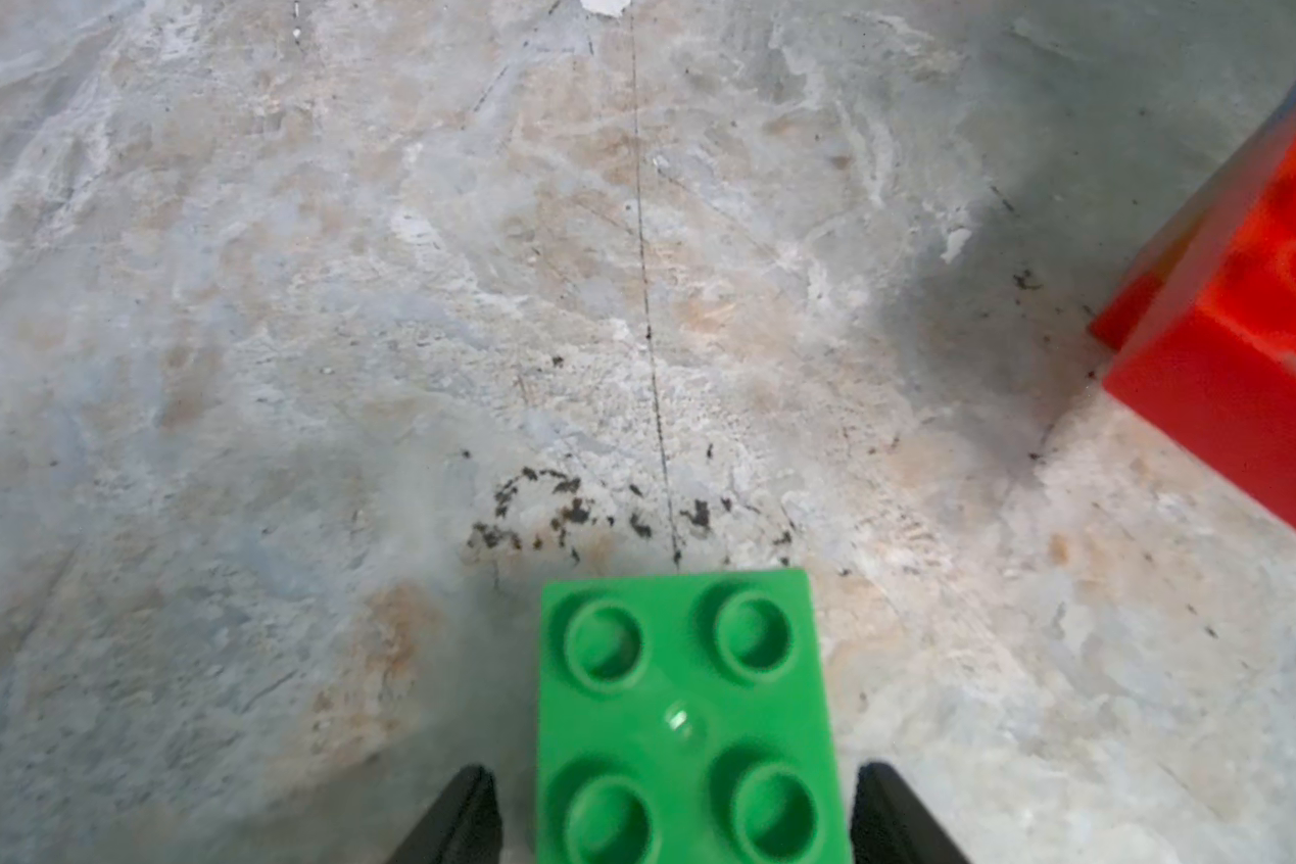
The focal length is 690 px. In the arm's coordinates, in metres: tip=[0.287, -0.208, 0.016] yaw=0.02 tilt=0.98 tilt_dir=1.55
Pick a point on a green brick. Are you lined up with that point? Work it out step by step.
Green brick: at (691, 807)
Where the gripper would land if it went straight down: (677, 781)
Gap right in the image ≈ 0.000 m
Gap up in the image ≈ -0.003 m
Image right, in the arm's axes = (cos(yaw), sin(yaw)) = (cos(0.02), sin(0.02)) = (1.000, 0.020)
Image up, in the arm's axes = (-sin(yaw), cos(yaw)) = (-0.020, 1.000)
Move = gap right · image right + gap up · image up = 0.000 · (1.000, 0.020) + (-0.003) · (-0.020, 1.000) = (0.000, -0.003) m
Target = tip + move = (0.287, -0.208) + (0.000, -0.003) = (0.287, -0.211) m
Length of the move = √(0.000² + (-0.003)²) = 0.003 m
Lined up (within 0.02 m)? 0.003 < 0.02, so yes
